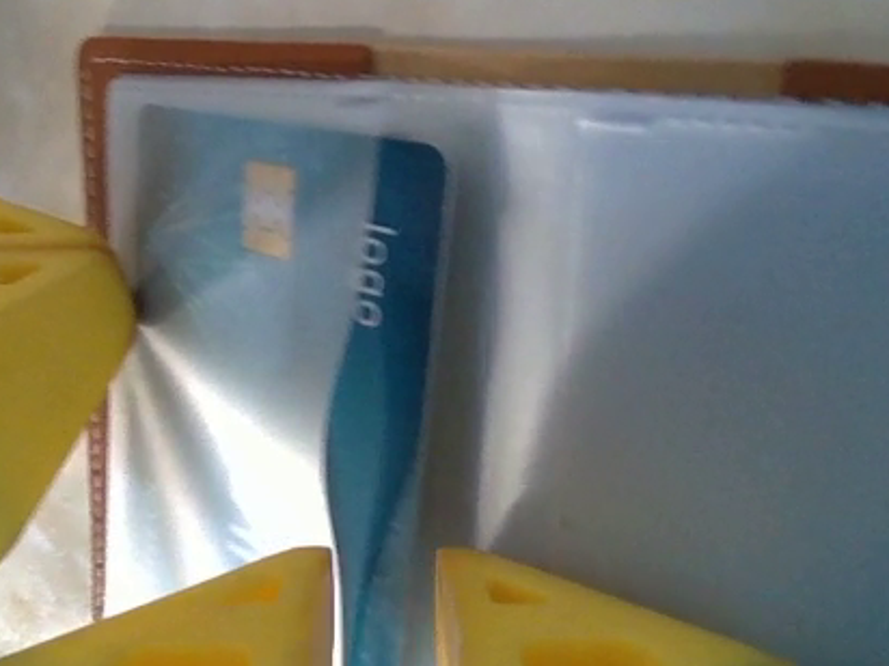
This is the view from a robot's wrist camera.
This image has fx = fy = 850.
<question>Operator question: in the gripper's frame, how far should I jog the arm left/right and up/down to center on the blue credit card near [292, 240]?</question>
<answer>left: 1.1 cm and up: 3.1 cm</answer>
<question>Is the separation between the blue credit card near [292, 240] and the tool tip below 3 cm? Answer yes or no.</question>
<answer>no</answer>
